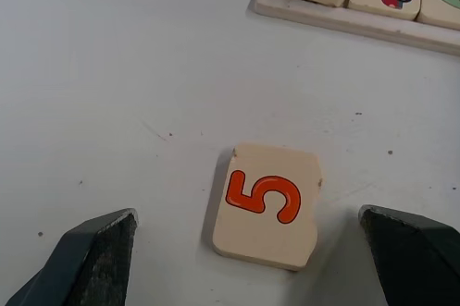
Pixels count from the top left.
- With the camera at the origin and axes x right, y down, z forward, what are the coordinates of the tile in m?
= (0.014, 0.012, 0.099)
